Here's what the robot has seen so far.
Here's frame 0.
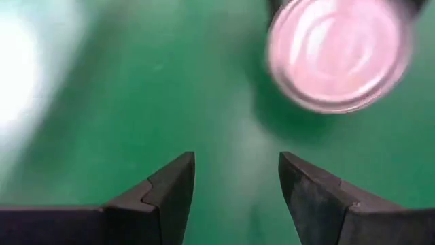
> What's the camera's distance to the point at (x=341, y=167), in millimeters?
163 millimeters
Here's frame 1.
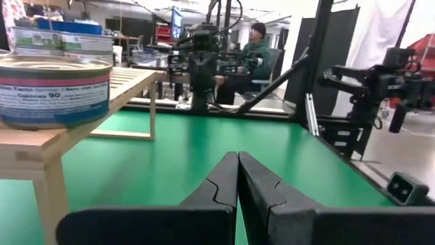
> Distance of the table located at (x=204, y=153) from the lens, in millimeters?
511 millimeters
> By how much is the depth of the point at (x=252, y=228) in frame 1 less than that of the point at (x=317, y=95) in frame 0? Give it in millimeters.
65 millimeters
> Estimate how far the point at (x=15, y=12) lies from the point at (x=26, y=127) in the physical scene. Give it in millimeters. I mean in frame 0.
153 millimeters
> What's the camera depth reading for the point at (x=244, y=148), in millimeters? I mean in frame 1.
559 millimeters
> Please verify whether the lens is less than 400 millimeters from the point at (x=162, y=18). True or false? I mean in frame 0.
true
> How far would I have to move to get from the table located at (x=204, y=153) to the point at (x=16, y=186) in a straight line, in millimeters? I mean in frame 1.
333 millimeters
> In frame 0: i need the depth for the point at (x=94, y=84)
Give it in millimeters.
201 millimeters
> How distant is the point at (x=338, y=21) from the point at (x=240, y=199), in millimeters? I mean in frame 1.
3194 millimeters
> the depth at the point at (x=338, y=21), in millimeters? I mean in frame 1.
2636 millimeters
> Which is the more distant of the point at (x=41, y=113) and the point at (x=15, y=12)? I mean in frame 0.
the point at (x=15, y=12)
